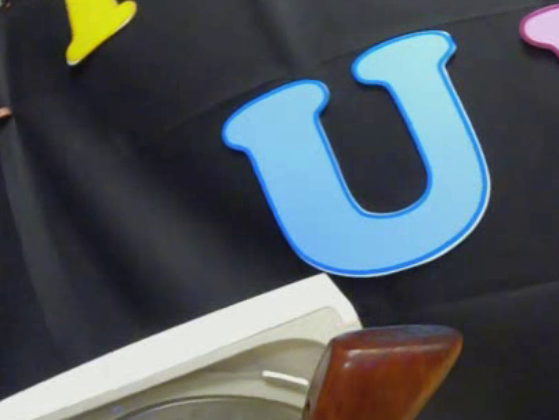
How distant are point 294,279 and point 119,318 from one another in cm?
30.2

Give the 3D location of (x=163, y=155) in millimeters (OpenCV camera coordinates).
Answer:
(-174, -98, 650)

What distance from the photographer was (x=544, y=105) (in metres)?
0.450

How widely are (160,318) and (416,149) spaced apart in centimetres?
46.5

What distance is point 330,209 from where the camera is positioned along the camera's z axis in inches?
22.69

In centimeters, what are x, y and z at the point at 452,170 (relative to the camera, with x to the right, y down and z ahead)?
(20.6, -6.1, 50.9)

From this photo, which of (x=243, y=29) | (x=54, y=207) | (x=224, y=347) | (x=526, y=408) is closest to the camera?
(x=224, y=347)

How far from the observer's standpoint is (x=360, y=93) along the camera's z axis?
558mm

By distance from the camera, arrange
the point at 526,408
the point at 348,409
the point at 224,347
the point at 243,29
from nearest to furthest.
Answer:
the point at 348,409 → the point at 224,347 → the point at 526,408 → the point at 243,29

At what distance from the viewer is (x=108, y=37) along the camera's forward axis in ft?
2.214

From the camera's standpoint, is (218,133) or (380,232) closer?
(380,232)

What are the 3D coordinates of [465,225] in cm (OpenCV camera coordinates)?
(22.6, 1.5, 50.5)

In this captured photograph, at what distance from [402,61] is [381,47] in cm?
3.7

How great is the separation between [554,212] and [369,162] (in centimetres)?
24.1

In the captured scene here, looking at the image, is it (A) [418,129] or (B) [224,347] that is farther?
(A) [418,129]

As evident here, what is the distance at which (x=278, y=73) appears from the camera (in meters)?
0.607

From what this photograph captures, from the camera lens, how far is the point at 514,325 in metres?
0.483

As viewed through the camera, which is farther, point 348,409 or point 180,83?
point 180,83

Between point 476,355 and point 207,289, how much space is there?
398mm

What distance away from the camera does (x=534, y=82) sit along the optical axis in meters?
0.453

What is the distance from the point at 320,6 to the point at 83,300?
2.087 feet

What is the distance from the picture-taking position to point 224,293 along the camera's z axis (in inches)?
24.88

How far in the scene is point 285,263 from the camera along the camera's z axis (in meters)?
0.613
